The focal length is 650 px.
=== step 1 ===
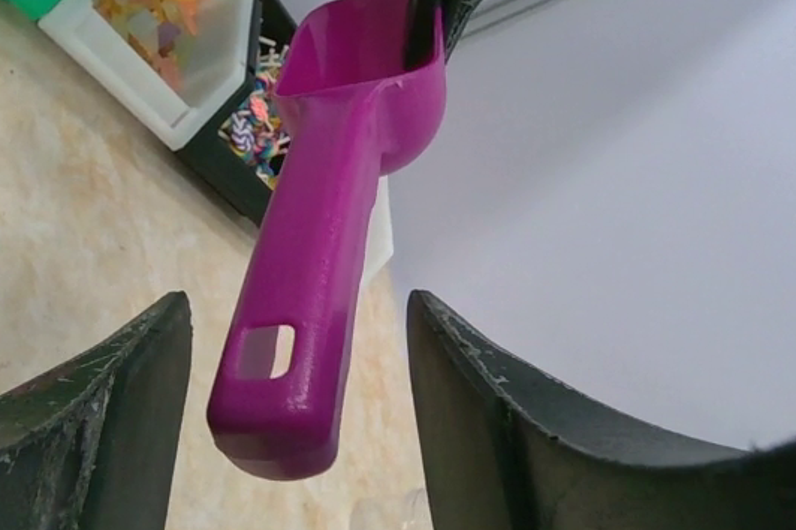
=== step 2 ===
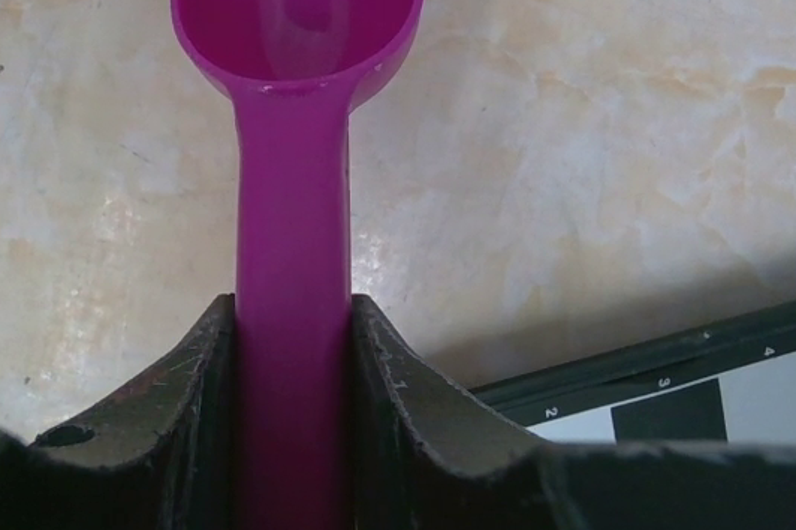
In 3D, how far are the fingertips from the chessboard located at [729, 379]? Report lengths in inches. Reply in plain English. That's about 5.5 inches.
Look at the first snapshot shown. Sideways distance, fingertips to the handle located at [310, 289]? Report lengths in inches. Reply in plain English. Maybe 0.1 inches right.
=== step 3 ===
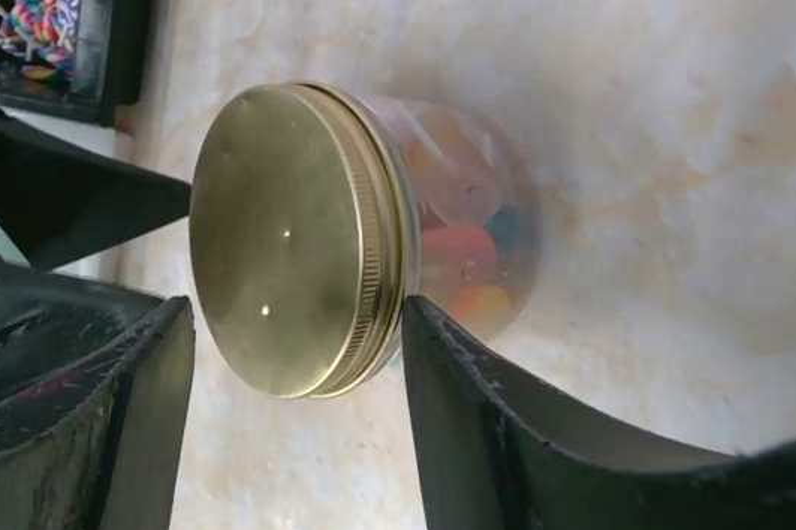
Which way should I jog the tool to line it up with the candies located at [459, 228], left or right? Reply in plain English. Going by the photo, right.
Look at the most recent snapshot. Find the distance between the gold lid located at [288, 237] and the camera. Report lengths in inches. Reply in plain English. Estimated at 6.4 inches.
